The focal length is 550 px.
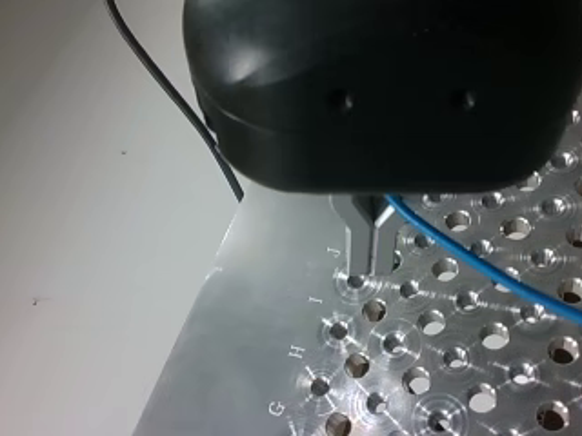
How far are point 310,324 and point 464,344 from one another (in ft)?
0.177

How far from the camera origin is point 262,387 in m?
0.189

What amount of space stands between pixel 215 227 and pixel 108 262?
246 millimetres

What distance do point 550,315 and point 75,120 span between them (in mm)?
1499

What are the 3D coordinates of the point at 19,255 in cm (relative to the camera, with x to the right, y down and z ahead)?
(-60.9, 8.5, 129.2)

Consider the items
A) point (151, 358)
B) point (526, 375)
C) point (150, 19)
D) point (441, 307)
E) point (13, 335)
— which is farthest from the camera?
point (150, 19)

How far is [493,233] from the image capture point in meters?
0.189

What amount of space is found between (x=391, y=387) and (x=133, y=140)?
128.8cm

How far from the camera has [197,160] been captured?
1.252 metres

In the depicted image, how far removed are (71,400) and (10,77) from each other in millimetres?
1113

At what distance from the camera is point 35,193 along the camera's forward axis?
1392 mm

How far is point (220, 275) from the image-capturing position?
8.71 inches

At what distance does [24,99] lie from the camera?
163.4cm

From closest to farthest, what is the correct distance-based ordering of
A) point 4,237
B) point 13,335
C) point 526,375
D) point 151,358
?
point 526,375 → point 151,358 → point 13,335 → point 4,237

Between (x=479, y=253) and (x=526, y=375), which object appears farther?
(x=479, y=253)

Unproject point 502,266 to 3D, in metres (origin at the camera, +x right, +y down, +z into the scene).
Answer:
(0.071, 0.016, 0.181)

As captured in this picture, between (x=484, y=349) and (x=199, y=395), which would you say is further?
(x=199, y=395)

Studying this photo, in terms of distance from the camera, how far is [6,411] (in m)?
1.059

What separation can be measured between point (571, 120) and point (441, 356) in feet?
0.338

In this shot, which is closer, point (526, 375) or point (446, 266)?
point (526, 375)

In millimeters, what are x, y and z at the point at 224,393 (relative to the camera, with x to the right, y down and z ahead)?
(-23, 61, 193)

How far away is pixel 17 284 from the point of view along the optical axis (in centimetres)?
124.3

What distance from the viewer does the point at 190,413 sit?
19.4 centimetres
